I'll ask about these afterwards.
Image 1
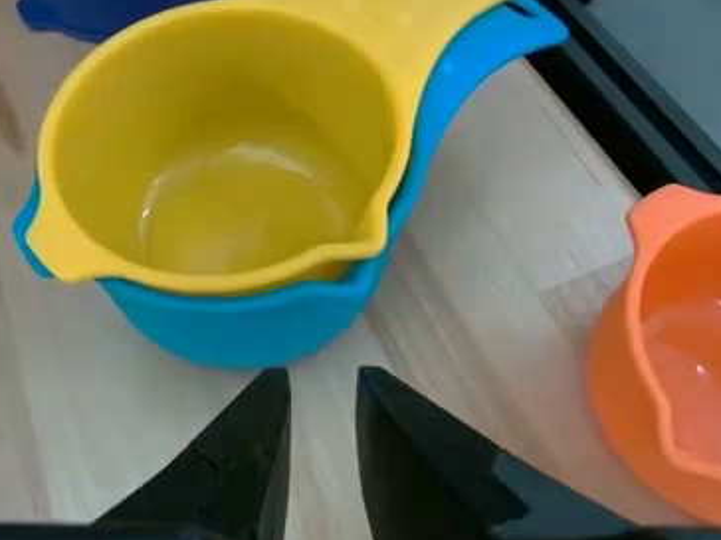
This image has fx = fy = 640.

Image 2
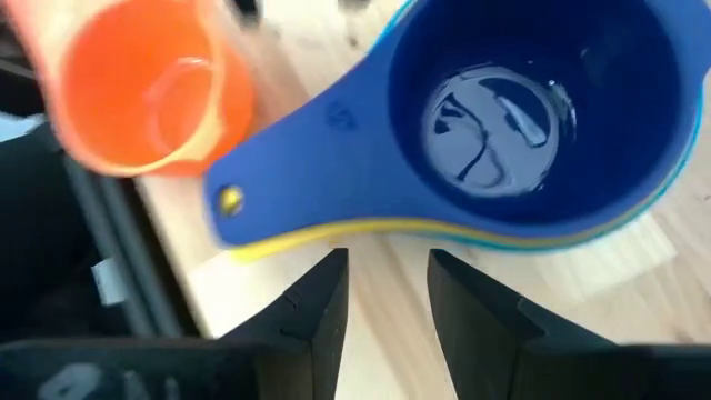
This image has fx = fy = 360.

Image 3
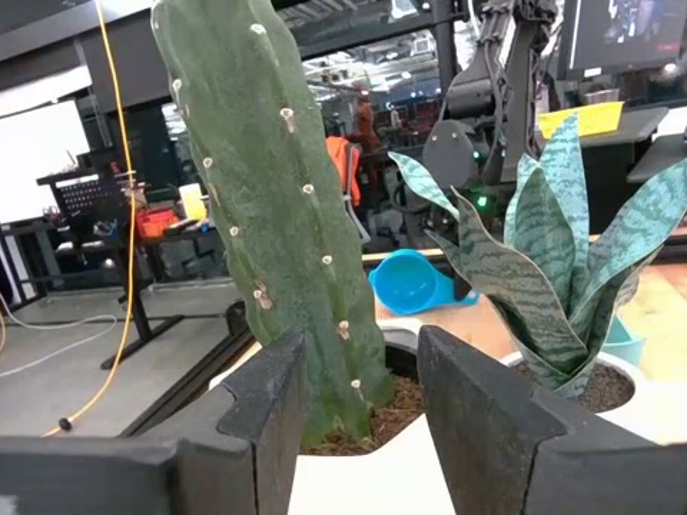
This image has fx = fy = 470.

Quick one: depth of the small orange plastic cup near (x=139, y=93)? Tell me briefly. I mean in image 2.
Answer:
0.168 meters, roughly.
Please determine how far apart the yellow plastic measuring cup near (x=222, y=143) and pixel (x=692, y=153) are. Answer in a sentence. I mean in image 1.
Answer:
It's about 0.145 meters.
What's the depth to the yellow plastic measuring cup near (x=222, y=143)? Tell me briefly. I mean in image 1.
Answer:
0.182 meters or so.
